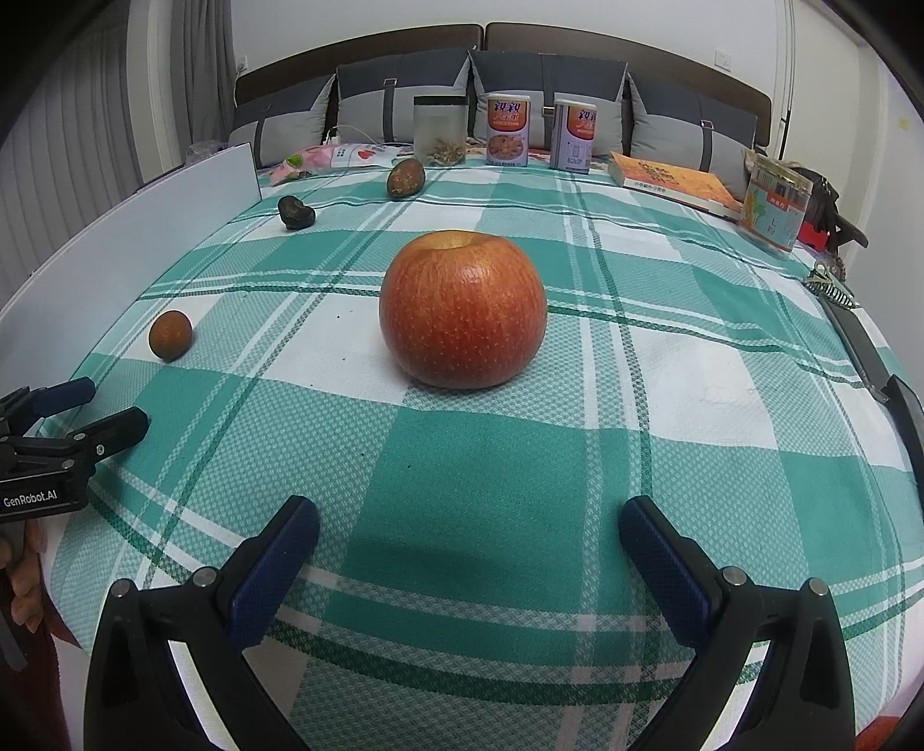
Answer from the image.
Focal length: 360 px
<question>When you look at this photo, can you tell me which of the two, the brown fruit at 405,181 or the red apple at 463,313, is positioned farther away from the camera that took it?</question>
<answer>The brown fruit.</answer>
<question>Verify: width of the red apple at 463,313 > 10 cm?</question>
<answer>No.</answer>
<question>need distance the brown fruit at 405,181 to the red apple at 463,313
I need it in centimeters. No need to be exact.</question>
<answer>Approximately 29 cm.</answer>
